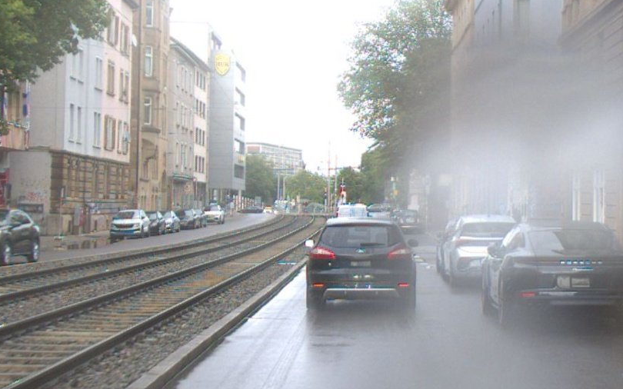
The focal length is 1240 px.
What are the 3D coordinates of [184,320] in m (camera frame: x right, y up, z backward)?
(-1.81, -1.71, -17.87)

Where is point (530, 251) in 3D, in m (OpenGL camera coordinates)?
(2.85, -0.71, -16.05)

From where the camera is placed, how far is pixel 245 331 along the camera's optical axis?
644 inches

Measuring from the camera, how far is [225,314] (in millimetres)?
17890

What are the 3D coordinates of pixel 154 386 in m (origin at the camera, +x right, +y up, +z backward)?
(-1.30, -1.52, -10.38)

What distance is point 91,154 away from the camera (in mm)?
75448

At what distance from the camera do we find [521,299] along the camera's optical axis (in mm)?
16204

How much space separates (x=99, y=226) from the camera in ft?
257

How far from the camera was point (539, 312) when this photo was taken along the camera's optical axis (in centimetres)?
1610

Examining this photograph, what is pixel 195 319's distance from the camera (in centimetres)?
1817

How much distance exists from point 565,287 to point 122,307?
7.78 m

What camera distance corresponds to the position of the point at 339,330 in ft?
52.8

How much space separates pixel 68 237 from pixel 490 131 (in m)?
21.8

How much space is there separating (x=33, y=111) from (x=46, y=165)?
2.91 meters

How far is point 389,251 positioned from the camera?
19.2 meters
